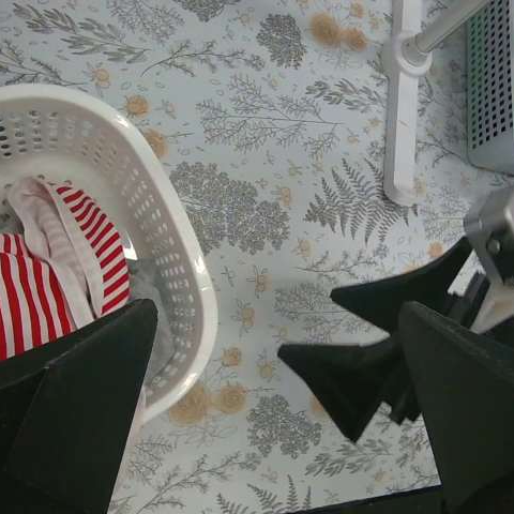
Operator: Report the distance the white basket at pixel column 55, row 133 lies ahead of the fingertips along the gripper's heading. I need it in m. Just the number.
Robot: 0.19
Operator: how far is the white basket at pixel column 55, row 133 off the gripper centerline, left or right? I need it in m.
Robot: left 0.17
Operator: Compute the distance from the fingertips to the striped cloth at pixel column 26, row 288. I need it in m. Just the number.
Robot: 0.22
